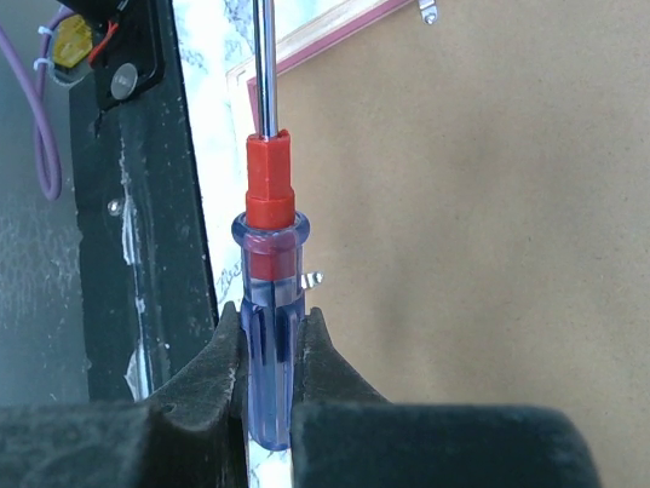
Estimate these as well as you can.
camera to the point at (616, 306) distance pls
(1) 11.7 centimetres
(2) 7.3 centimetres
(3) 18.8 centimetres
(3)
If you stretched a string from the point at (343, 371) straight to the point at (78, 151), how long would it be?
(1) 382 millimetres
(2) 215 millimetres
(1)
